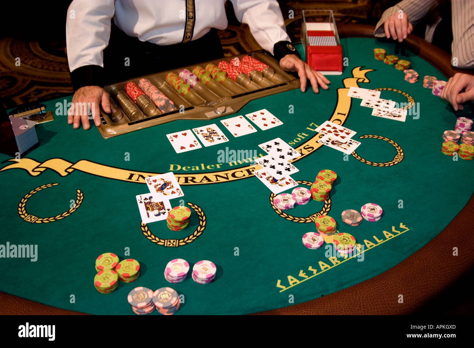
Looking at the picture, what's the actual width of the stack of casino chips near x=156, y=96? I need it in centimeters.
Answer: 3.2 cm
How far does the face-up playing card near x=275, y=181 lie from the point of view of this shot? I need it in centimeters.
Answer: 122.6 cm
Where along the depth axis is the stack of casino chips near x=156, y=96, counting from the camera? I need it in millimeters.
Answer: 1427 mm
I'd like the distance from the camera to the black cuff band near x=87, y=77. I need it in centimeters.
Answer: 143.2 cm
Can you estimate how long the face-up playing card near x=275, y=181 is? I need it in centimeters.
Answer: 9.3 cm
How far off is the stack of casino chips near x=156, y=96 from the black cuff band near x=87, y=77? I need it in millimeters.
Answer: 174 mm
